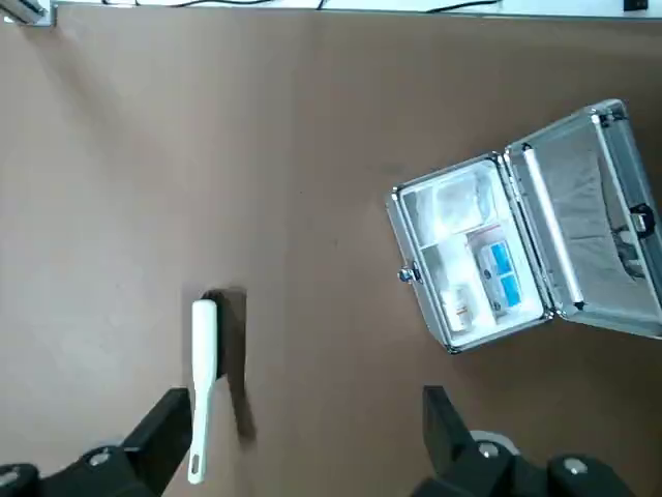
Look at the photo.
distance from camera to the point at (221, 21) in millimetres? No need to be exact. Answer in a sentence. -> It's roughly 669 millimetres from the lens.
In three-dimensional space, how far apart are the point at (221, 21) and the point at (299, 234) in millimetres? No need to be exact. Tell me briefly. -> About 382 millimetres.
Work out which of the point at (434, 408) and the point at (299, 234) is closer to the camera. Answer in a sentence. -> The point at (434, 408) is the nearer one.
